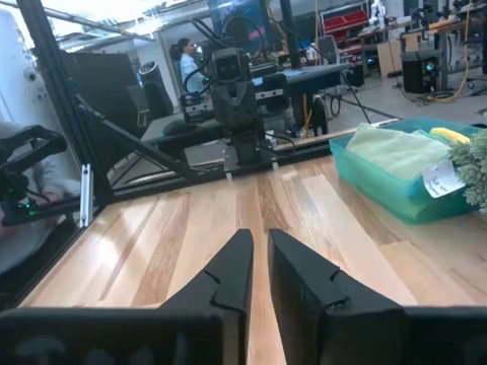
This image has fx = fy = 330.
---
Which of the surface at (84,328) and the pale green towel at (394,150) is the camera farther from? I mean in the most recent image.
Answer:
the pale green towel at (394,150)
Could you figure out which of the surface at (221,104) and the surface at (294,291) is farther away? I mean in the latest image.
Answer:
the surface at (221,104)
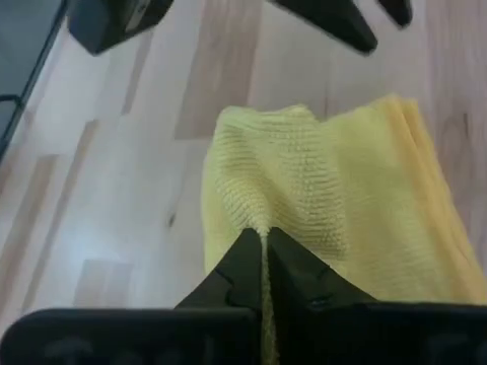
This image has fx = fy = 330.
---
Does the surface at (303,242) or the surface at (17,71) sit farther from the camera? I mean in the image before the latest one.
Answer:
the surface at (17,71)
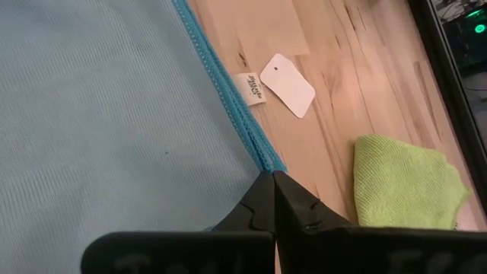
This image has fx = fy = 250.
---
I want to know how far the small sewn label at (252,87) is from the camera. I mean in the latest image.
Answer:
18.2 centimeters
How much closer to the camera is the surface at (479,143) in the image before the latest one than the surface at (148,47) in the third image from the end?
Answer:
408.6 centimeters
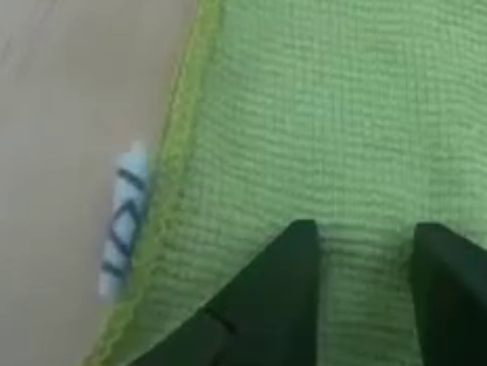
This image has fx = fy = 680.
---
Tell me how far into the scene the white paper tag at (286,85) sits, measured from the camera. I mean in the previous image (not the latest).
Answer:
19.9 centimeters
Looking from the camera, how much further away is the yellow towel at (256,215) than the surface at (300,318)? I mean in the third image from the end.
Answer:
4.9 centimeters
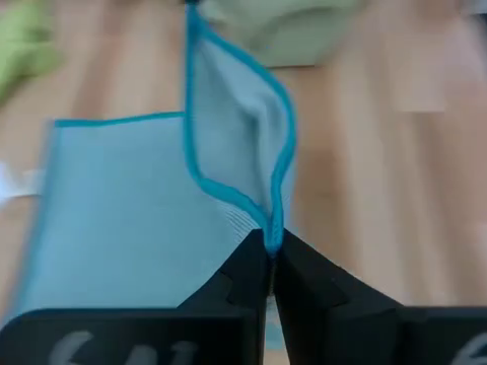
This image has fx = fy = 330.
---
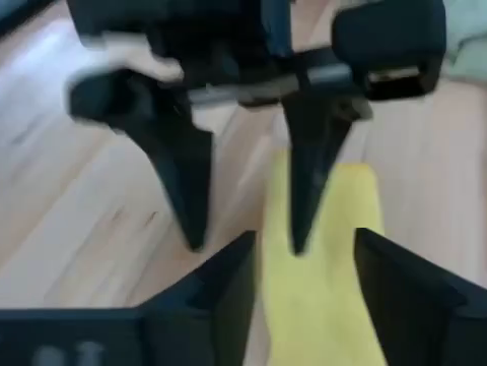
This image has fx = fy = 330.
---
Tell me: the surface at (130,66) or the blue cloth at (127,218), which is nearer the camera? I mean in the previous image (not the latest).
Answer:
the blue cloth at (127,218)
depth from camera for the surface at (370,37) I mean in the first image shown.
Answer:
481.4 centimeters
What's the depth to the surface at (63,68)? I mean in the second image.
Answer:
28.9 centimeters
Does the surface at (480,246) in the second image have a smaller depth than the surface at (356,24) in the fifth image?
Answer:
yes
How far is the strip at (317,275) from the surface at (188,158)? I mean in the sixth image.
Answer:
11.2 centimeters
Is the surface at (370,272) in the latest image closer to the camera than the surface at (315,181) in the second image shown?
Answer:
yes
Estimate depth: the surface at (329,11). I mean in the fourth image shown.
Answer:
11.7 centimeters
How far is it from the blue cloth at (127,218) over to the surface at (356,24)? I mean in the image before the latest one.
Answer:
30.3 centimeters
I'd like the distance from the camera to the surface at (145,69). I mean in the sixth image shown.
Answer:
36.5 centimeters
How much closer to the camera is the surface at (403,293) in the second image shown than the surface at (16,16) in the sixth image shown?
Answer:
32.8 centimeters
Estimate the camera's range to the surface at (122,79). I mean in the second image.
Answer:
24.3 centimeters
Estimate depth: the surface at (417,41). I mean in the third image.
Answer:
33.2 centimeters
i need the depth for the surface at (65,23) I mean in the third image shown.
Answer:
13.0 centimeters
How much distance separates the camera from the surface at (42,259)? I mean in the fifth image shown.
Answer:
25.2 centimeters
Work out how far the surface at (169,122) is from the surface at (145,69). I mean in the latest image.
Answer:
22.0 centimeters
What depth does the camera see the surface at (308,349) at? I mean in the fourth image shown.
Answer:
8.5 centimeters
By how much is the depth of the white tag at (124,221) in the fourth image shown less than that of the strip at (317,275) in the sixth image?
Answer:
10.6 centimeters
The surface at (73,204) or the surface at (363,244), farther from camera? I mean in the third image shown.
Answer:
the surface at (73,204)
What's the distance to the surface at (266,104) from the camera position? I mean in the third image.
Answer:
18.6 centimeters
